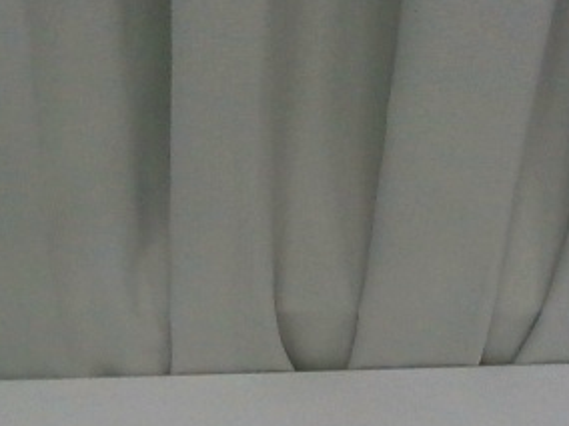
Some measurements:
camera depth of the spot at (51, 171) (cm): 48
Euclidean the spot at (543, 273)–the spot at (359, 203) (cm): 14
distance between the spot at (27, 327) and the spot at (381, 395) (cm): 25
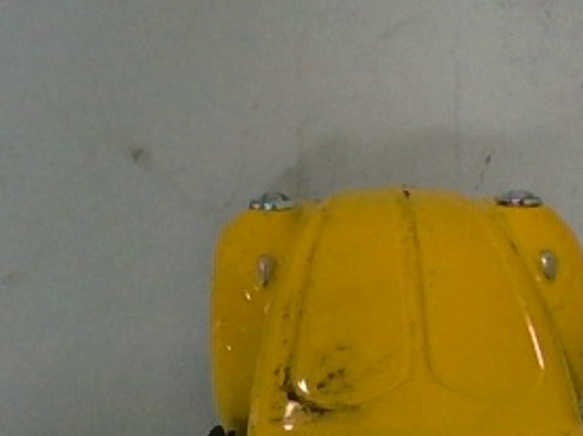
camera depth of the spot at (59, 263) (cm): 12
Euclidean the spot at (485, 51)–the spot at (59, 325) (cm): 8
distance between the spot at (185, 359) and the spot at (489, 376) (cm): 4
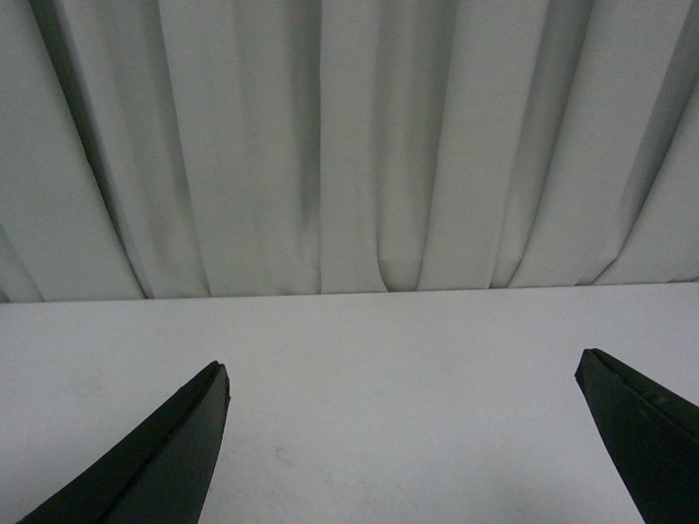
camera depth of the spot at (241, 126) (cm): 44
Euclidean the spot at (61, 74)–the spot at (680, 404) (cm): 54
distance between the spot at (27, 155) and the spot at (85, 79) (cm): 11
